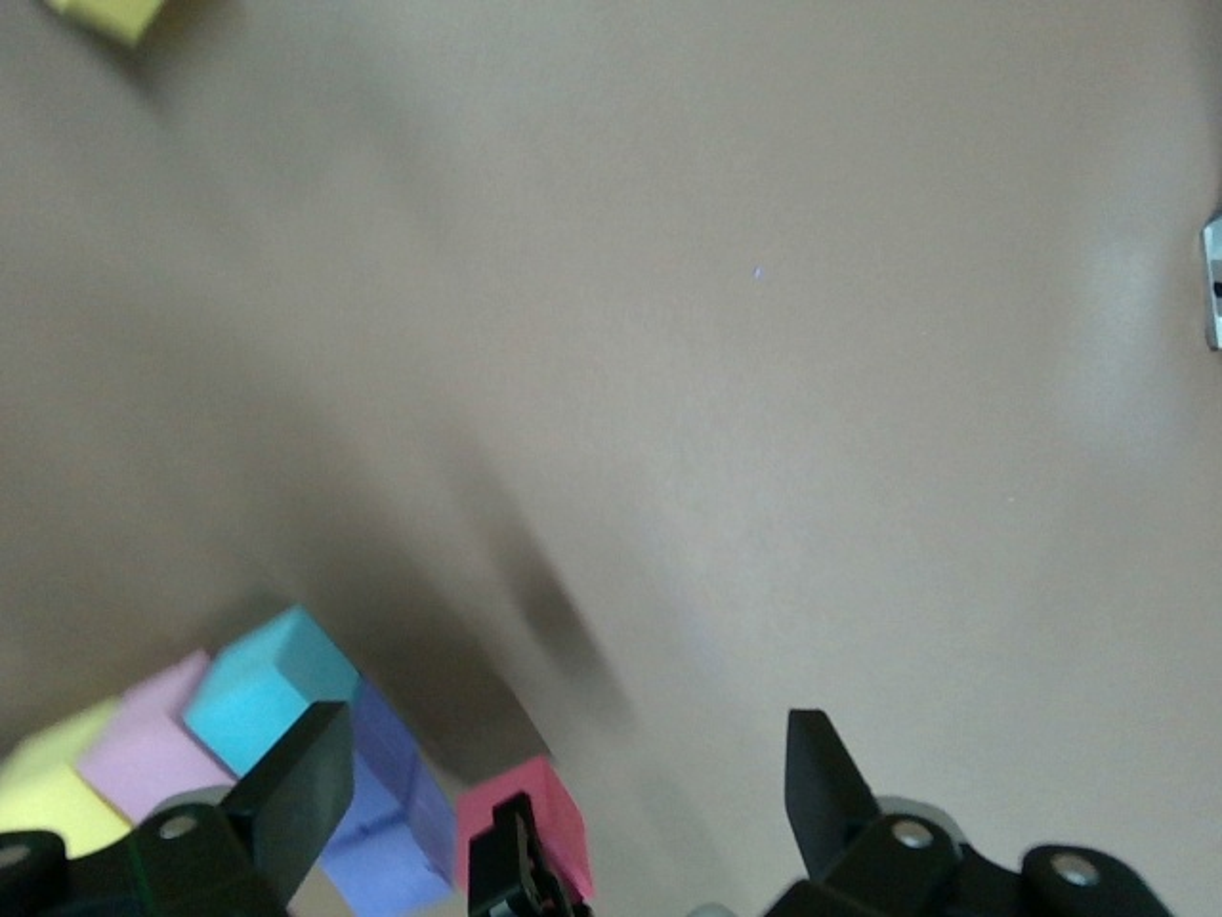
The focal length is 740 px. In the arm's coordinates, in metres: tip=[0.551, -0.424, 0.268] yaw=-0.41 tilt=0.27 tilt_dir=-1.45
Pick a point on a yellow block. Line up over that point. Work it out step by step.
Yellow block: at (44, 793)
Where the gripper would land: (530, 427)
Gap right in the picture ≈ -0.267 m
Gap up in the picture ≈ -0.169 m
Picture right, in the arm's axes = (cos(yaw), sin(yaw)) = (cos(-0.41), sin(-0.41)) = (0.917, -0.399)
Picture up, in the arm's axes = (-sin(yaw), cos(yaw)) = (0.399, 0.917)
Move = gap right * picture right + gap up * picture up = -0.267 * (0.917, -0.399) + (-0.169) * (0.399, 0.917) = (-0.312, -0.048) m
Goal = tip + move = (0.551, -0.424) + (-0.312, -0.048) = (0.239, -0.472) m
Length of the move = sqrt((-0.312)^2 + (-0.048)^2) = 0.316 m
Lined up already (within 0.02 m)? 0.316 >= 0.02, so no
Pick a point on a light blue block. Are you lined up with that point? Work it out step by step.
Light blue block: at (287, 667)
Where the gripper would land: (530, 427)
Gap right in the picture ≈ -0.136 m
Gap up in the picture ≈ -0.109 m
Picture right, in the arm's axes = (cos(yaw), sin(yaw)) = (cos(-0.41), sin(-0.41)) = (0.917, -0.399)
Picture up, in the arm's axes = (-sin(yaw), cos(yaw)) = (0.399, 0.917)
Move = gap right * picture right + gap up * picture up = -0.136 * (0.917, -0.399) + (-0.109) * (0.399, 0.917) = (-0.168, -0.046) m
Goal = tip + move = (0.551, -0.424) + (-0.168, -0.046) = (0.383, -0.470) m
Length of the move = sqrt((-0.168)^2 + (-0.046)^2) = 0.174 m
Lined up (within 0.02 m)? 0.174 >= 0.02, so no
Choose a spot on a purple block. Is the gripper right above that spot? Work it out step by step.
Purple block: at (146, 759)
Where the gripper would land: (530, 427)
Gap right in the picture ≈ -0.213 m
Gap up in the picture ≈ -0.152 m
Picture right, in the arm's axes = (cos(yaw), sin(yaw)) = (cos(-0.41), sin(-0.41)) = (0.917, -0.399)
Picture up, in the arm's axes = (-sin(yaw), cos(yaw)) = (0.399, 0.917)
Move = gap right * picture right + gap up * picture up = -0.213 * (0.917, -0.399) + (-0.152) * (0.399, 0.917) = (-0.256, -0.054) m
Goal = tip + move = (0.551, -0.424) + (-0.256, -0.054) = (0.295, -0.478) m
Length of the move = sqrt((-0.256)^2 + (-0.054)^2) = 0.262 m
Lined up (within 0.02 m)? 0.262 >= 0.02, so no
